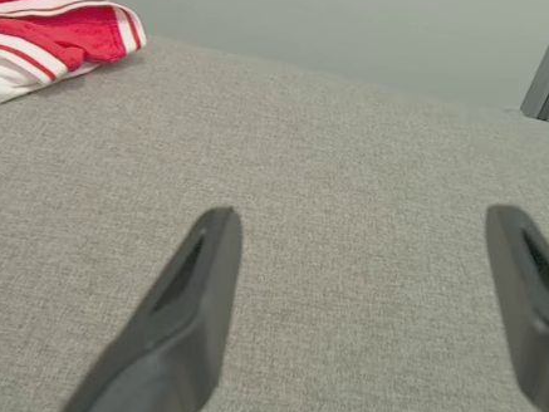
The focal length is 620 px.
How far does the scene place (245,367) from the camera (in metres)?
0.234

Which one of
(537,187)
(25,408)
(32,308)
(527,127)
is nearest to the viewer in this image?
(25,408)

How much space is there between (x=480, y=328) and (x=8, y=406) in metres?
0.179

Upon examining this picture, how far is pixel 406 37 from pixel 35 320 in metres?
0.596

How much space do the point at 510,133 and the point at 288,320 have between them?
0.257 meters

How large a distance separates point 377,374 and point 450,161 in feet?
0.581

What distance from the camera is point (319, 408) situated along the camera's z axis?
224 mm

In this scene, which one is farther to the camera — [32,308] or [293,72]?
[293,72]

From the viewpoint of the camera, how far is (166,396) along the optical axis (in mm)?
78

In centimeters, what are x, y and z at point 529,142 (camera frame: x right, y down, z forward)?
(18.0, -4.5, 41.6)

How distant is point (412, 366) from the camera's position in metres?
0.242

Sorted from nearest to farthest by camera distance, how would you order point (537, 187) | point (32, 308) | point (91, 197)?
1. point (32, 308)
2. point (91, 197)
3. point (537, 187)

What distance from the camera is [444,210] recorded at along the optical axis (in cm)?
32.6

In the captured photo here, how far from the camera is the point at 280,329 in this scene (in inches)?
9.78

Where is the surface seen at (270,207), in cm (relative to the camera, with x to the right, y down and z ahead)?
(-0.1, 0.1, 30.8)

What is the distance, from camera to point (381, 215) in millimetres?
315

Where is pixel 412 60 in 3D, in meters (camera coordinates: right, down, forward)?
(0.171, -0.180, 0.745)

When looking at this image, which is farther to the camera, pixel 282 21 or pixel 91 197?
pixel 282 21

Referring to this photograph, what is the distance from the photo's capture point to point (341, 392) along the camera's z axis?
0.230 meters

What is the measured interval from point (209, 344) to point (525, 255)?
0.046 metres

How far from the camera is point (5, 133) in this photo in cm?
32.8

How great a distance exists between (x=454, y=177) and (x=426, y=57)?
42.5 centimetres

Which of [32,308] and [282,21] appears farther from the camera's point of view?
[282,21]
